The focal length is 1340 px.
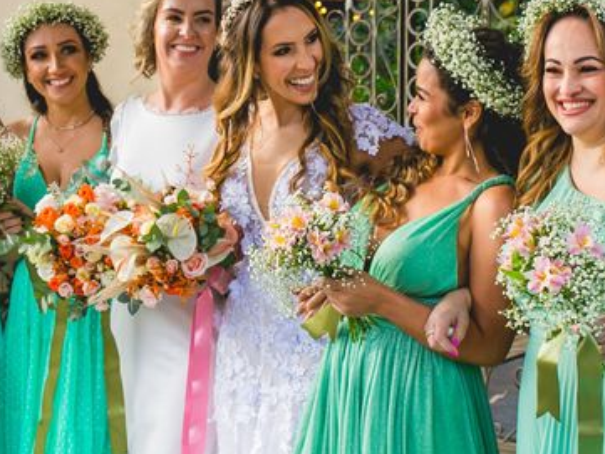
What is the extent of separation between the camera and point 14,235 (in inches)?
197

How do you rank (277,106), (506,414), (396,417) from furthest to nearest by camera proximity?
(506,414)
(277,106)
(396,417)

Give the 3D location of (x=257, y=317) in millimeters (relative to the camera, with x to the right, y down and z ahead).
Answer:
(-151, 301, 4473)

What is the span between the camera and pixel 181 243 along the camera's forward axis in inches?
165

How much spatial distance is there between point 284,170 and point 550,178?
100cm

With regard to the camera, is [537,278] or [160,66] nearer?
[537,278]

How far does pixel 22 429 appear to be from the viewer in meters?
5.13

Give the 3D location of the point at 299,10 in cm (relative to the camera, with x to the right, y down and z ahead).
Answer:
(-1, -71, 438)

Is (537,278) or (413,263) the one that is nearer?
(537,278)

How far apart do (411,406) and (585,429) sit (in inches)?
22.7

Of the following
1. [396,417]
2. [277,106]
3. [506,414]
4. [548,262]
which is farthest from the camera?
[506,414]

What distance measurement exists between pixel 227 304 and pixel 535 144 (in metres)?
1.28

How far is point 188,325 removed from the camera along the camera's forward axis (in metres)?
4.71

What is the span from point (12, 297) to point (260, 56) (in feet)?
5.37

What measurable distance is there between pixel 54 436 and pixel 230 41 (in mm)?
1588

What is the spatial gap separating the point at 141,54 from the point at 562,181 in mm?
1963

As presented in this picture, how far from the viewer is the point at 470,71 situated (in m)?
3.87

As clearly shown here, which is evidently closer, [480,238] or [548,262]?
[548,262]

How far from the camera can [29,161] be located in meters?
5.34

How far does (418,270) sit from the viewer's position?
12.6ft

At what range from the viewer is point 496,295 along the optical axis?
3.84m

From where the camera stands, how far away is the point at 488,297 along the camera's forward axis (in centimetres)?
383

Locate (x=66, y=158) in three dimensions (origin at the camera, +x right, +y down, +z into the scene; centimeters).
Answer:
(-94, -27, 533)
